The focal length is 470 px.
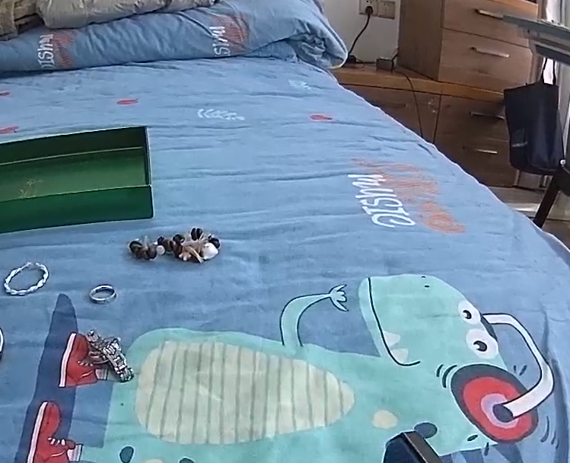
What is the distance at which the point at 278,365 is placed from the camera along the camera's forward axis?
0.966 ft

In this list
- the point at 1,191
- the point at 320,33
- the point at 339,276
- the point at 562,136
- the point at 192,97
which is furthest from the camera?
the point at 562,136

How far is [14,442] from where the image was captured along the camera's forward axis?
216 mm

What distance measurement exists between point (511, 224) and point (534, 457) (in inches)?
13.53

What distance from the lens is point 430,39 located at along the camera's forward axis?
5.692 ft

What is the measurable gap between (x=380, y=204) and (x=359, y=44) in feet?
5.630

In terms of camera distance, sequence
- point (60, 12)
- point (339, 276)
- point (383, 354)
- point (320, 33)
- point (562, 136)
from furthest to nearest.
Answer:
point (562, 136)
point (320, 33)
point (60, 12)
point (339, 276)
point (383, 354)

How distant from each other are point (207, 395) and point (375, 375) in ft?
0.364

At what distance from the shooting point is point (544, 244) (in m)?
0.492

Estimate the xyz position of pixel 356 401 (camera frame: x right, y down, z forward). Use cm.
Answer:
(4.7, 10.3, 27.6)

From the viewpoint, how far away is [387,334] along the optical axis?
1.076 ft

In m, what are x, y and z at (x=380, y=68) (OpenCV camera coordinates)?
(0.412, -0.667, 1.824)

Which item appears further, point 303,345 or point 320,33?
point 320,33

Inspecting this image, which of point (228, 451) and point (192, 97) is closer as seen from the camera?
point (228, 451)

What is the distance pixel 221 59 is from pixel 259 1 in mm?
270

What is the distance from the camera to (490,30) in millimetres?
1649

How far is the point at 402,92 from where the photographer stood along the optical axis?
1.704m

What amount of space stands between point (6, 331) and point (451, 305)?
1.131 feet

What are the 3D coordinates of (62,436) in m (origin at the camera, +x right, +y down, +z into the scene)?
(-0.124, 0.117, 0.227)

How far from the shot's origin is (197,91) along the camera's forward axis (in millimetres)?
1002

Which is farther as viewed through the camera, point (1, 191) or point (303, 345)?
point (1, 191)

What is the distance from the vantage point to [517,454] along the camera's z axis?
9.44 inches

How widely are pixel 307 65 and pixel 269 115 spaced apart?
70.9cm
